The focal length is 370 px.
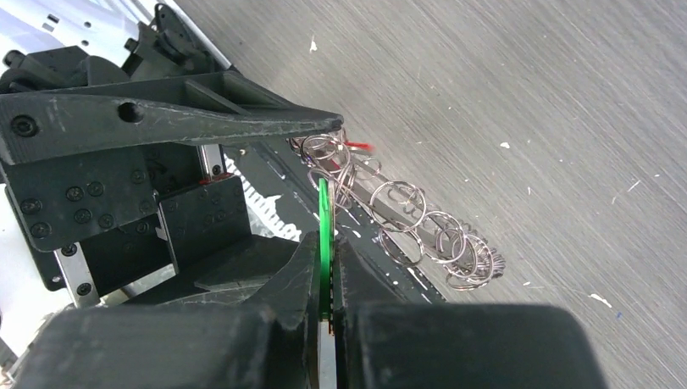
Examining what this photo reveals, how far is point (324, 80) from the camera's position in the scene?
0.499 meters

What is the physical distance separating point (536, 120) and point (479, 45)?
0.116 m

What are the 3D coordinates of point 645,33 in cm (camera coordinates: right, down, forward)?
(33.7, -17.9, 41.2)

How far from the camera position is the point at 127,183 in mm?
161

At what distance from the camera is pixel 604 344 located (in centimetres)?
48.0

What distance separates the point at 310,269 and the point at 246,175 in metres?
0.466

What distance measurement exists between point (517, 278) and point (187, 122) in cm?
47.5

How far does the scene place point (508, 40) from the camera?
0.443 m

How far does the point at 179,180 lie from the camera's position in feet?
0.631

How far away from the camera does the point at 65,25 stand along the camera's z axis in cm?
33.3

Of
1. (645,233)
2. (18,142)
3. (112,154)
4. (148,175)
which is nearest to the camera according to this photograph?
(18,142)

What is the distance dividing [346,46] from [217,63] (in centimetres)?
19.3

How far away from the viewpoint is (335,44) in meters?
0.488

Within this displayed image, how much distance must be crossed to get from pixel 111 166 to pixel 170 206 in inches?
1.28

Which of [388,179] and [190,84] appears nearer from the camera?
[190,84]

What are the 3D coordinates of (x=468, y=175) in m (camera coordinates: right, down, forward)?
(0.163, -0.024, 0.480)

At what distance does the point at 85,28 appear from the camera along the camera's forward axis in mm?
344

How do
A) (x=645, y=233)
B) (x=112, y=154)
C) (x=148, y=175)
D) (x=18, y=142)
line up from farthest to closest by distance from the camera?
(x=645, y=233) > (x=148, y=175) > (x=112, y=154) > (x=18, y=142)

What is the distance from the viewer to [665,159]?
43.0 cm

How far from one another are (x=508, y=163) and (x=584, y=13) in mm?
187

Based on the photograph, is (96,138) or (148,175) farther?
(148,175)

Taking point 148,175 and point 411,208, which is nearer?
point 148,175

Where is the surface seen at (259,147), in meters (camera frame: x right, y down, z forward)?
(-0.122, -0.069, 0.533)
